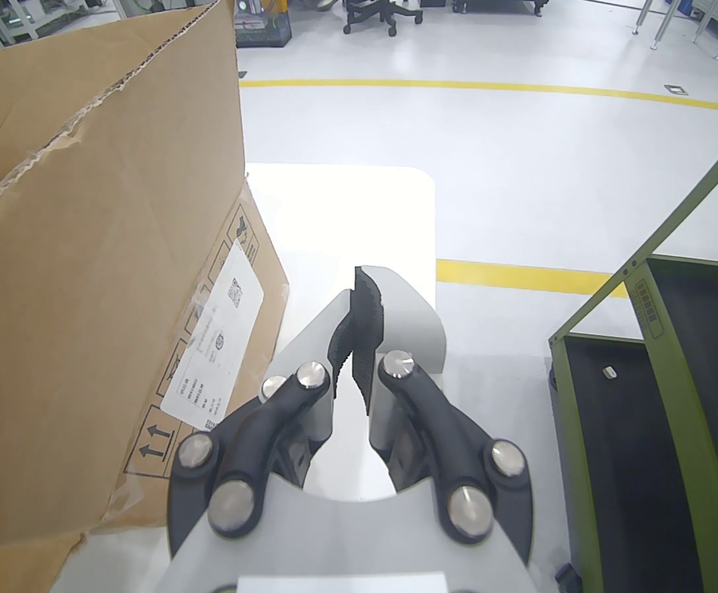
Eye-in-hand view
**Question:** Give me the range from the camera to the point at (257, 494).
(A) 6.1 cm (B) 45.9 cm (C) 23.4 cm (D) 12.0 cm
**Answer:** (A) 6.1 cm

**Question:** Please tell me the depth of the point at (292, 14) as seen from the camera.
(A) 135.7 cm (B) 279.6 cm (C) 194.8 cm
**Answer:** (B) 279.6 cm

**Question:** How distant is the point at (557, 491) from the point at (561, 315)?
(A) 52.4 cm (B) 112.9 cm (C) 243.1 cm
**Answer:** (A) 52.4 cm

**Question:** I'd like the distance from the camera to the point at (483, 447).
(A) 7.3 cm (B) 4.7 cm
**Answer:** (A) 7.3 cm

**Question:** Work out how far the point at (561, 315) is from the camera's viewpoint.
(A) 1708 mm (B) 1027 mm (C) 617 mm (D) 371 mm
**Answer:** (B) 1027 mm

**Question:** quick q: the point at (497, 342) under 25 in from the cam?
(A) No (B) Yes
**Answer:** (A) No

